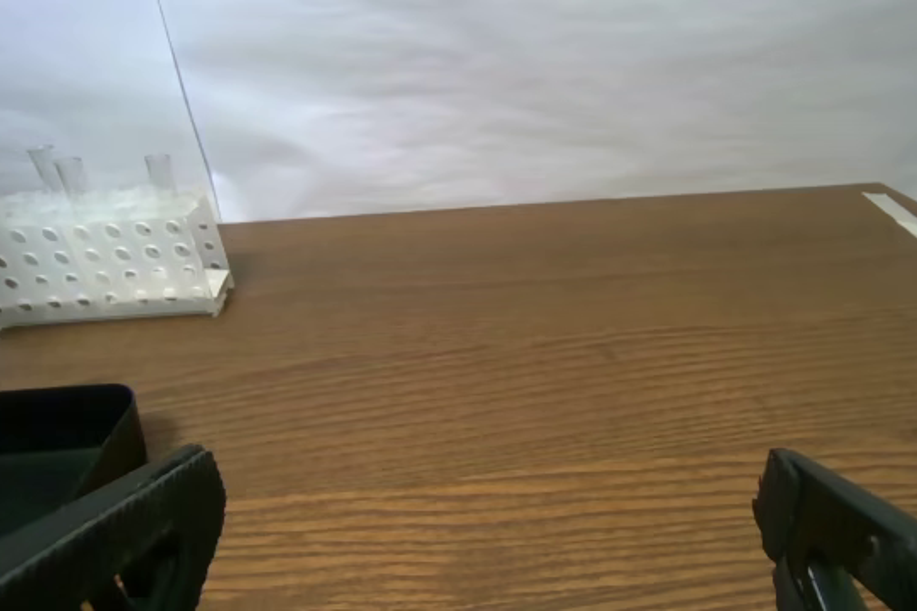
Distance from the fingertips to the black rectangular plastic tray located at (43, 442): 35.1 cm.
